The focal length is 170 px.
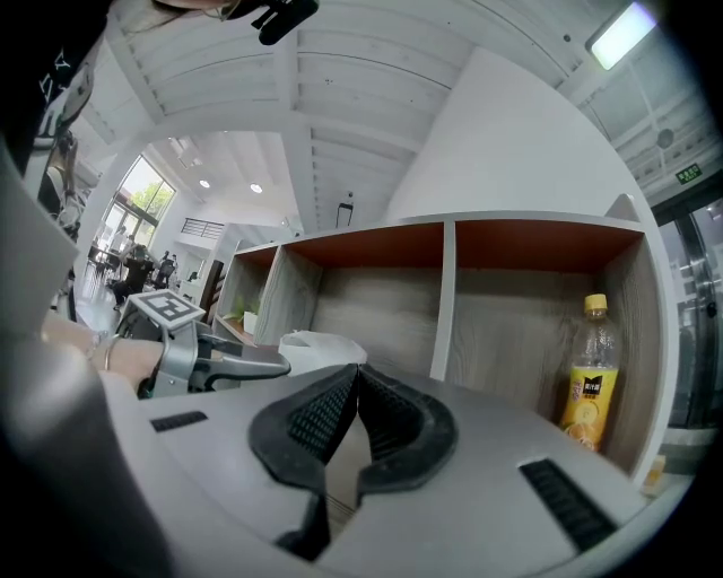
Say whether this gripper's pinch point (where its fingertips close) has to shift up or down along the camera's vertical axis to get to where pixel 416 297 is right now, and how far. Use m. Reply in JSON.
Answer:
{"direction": "up", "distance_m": 0.029}

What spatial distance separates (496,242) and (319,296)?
1.220 feet

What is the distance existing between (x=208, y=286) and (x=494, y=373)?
361.5 cm

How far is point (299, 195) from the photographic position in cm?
221.3

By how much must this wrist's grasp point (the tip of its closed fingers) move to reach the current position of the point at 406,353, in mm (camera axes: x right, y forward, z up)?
(82, 166, -66)

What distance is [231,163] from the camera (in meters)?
3.783

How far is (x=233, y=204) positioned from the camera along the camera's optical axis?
18.789 feet

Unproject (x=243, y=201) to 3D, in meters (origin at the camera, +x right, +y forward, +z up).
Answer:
(-4.735, 5.620, 3.314)

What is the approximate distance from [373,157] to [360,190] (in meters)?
0.564

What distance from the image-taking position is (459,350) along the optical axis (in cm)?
23.1

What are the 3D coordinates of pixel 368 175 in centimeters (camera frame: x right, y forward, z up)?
(8.7, 189.7, 134.5)

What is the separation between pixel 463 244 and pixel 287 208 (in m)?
6.942

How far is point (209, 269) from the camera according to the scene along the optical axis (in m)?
2.406

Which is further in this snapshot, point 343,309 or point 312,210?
point 312,210

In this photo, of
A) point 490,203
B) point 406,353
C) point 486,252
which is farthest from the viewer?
point 490,203

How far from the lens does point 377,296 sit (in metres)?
0.333

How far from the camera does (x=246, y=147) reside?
3239 mm

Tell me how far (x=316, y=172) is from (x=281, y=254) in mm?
2193

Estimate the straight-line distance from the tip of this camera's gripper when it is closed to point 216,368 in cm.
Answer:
13.5

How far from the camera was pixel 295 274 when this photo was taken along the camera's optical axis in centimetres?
35.6

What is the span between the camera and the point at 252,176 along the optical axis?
4.375m

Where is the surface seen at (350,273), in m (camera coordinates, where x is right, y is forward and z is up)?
(-0.025, 0.383, 0.024)

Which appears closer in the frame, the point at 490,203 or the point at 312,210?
the point at 490,203

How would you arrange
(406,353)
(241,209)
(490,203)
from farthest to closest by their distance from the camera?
1. (241,209)
2. (490,203)
3. (406,353)

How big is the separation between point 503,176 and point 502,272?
1.443 ft

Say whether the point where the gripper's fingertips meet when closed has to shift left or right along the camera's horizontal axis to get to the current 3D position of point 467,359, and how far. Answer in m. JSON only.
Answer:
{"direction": "right", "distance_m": 0.166}

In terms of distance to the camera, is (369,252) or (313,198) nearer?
(369,252)
